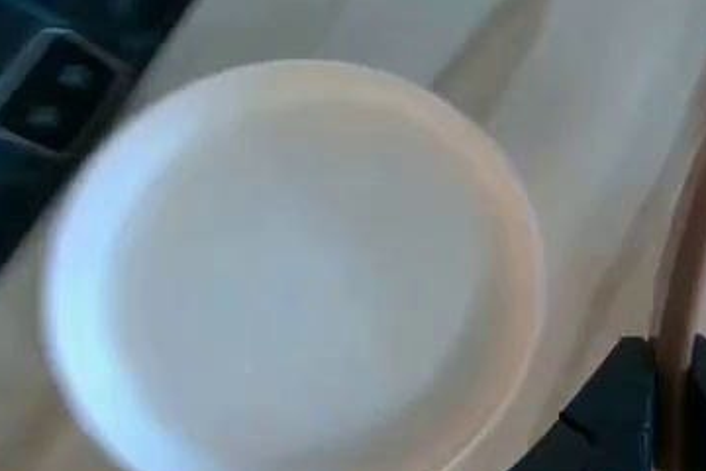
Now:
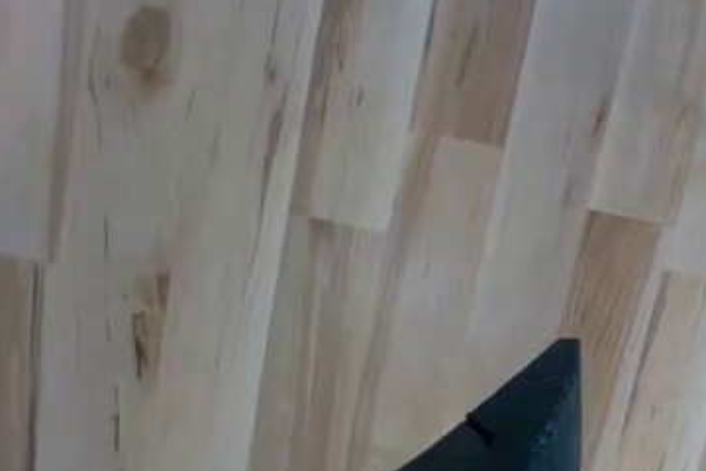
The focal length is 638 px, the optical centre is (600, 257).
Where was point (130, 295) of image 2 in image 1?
out of view
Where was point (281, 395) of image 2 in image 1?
out of view
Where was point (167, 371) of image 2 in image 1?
out of view
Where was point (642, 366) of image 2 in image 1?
out of view
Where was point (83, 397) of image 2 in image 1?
out of view
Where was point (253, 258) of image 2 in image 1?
out of view
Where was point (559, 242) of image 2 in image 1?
out of view
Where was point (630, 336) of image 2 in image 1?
out of view
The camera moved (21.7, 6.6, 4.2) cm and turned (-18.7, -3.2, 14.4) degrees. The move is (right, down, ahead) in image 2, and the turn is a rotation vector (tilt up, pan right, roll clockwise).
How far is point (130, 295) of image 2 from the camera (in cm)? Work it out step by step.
Same point in image 1: out of view, so can't triangulate
Depth by eye ≈ 28.0 cm
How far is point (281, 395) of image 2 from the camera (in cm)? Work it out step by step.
Same point in image 1: out of view, so can't triangulate
Depth by eye ≈ 29.9 cm
